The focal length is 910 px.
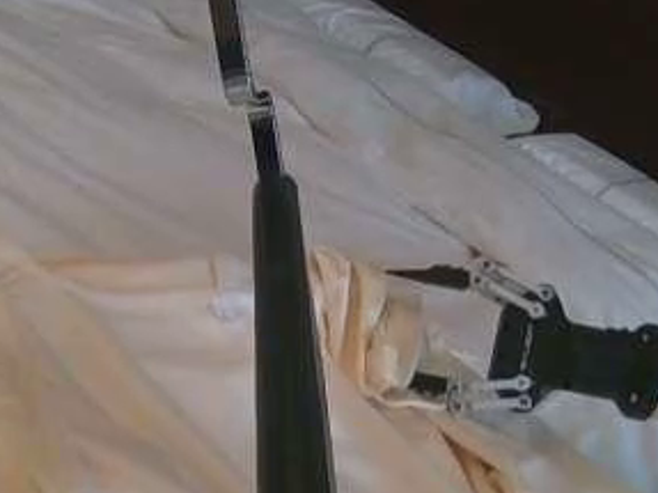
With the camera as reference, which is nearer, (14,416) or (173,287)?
(14,416)

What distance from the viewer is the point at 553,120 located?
217.2 cm

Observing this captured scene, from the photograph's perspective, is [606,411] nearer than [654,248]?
Yes

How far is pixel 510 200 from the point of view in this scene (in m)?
1.187

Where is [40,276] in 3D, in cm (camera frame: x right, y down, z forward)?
(-16.7, 1.7, 51.4)

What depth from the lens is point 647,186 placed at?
6.052ft

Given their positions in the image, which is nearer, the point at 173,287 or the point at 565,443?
the point at 173,287

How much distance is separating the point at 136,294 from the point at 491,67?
1.828 metres

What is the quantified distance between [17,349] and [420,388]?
0.990ft

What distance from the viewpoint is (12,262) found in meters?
0.511

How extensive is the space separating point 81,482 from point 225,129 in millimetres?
714

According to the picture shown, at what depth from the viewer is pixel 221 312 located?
56.5 cm

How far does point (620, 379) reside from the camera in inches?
25.08

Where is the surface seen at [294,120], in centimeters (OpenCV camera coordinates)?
(-4.6, -15.9, 120.0)

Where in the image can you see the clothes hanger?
(290,400)

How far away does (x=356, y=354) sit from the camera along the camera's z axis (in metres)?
0.648

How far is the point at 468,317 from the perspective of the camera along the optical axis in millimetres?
893

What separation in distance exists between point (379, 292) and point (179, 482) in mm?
338
